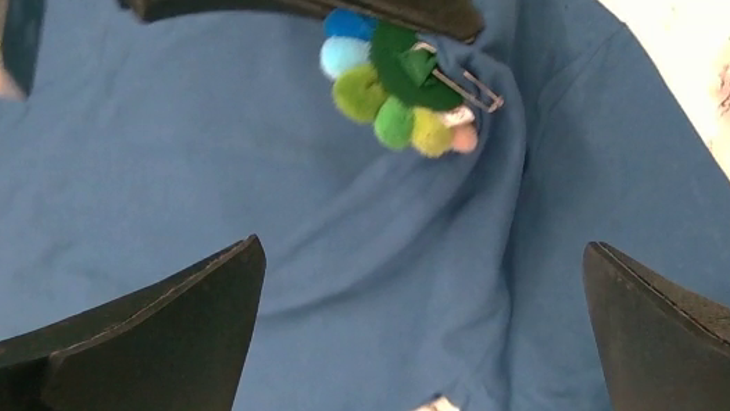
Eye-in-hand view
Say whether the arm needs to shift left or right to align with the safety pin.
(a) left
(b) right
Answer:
(b)
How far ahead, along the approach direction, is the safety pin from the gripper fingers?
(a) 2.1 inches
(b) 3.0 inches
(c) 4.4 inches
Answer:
(b)
